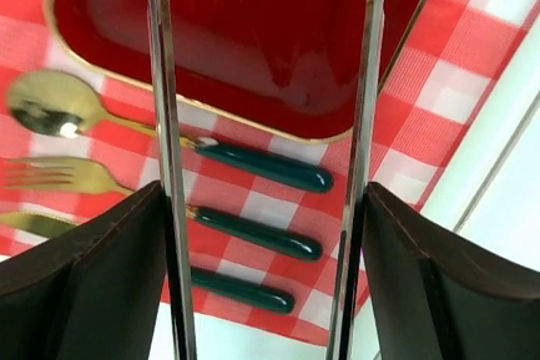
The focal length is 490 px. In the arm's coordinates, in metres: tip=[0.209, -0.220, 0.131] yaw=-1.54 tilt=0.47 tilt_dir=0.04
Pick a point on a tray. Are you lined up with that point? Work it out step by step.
Tray: pixel (268, 29)
Where the gripper would land: (272, 75)
Error right in the picture ~ -0.001 m
Error up in the picture ~ 0.025 m
Picture right, in the arm's axes = (cos(yaw), sin(yaw)) = (cos(-1.54), sin(-1.54)) = (0.031, -1.000)
Picture up, in the arm's axes = (-sin(yaw), cos(yaw)) = (1.000, 0.031)
Move = error right * picture right + error up * picture up = -0.001 * (0.031, -1.000) + 0.025 * (1.000, 0.031) = (0.025, 0.002) m
New position = tip + move = (0.209, -0.220) + (0.025, 0.002) = (0.234, -0.218) m
Length of the move = sqrt(0.025**2 + 0.002**2) = 0.025 m
Lined up (within 0.02 m)? 0.025 >= 0.02, so no
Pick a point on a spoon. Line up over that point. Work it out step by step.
Spoon: pixel (51, 102)
Where the gripper would land: (272, 75)
Error right in the picture ~ -0.119 m
Error up in the picture ~ -0.013 m
Picture right, in the arm's axes = (cos(yaw), sin(yaw)) = (cos(-1.54), sin(-1.54)) = (0.031, -1.000)
Picture up, in the arm's axes = (-sin(yaw), cos(yaw)) = (1.000, 0.031)
Move = error right * picture right + error up * picture up = -0.119 * (0.031, -1.000) + (-0.013) * (1.000, 0.031) = (-0.017, 0.119) m
New position = tip + move = (0.209, -0.220) + (-0.017, 0.119) = (0.192, -0.101) m
Length of the move = sqrt((-0.017)**2 + 0.119**2) = 0.120 m
Lined up already (within 0.02 m)? 0.120 >= 0.02, so no
